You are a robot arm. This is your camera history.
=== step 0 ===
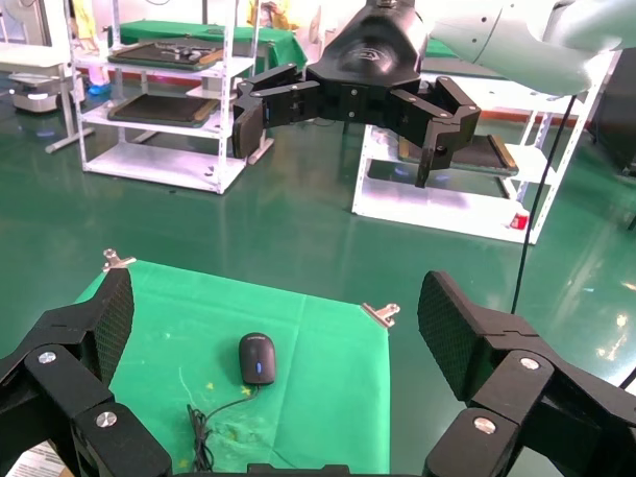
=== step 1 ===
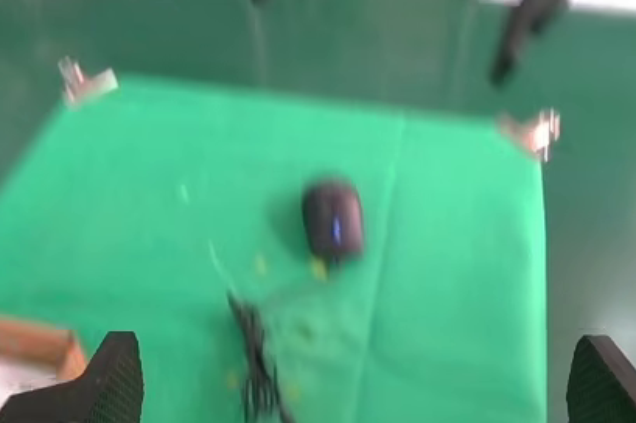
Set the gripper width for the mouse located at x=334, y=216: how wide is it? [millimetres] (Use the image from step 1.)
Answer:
53 millimetres
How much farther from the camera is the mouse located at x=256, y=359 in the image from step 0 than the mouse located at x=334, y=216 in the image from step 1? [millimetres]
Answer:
112 millimetres
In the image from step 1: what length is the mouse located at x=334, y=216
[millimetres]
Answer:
85 millimetres
